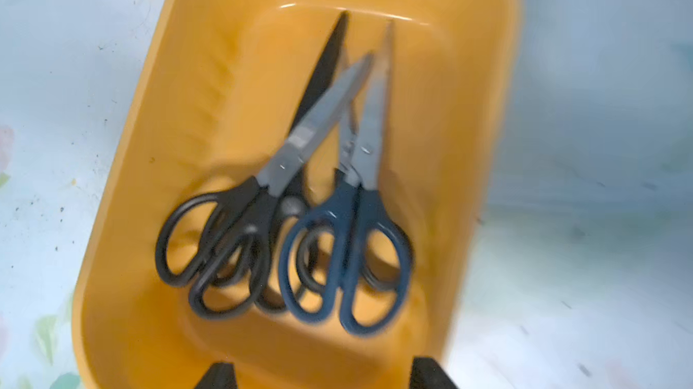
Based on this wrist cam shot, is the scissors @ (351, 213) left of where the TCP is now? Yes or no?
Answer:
No
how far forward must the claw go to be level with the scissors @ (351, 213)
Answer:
Still 9.7 centimetres.
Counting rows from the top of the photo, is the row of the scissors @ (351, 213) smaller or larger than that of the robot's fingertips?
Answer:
The row number is smaller for the scissors @ (351, 213).
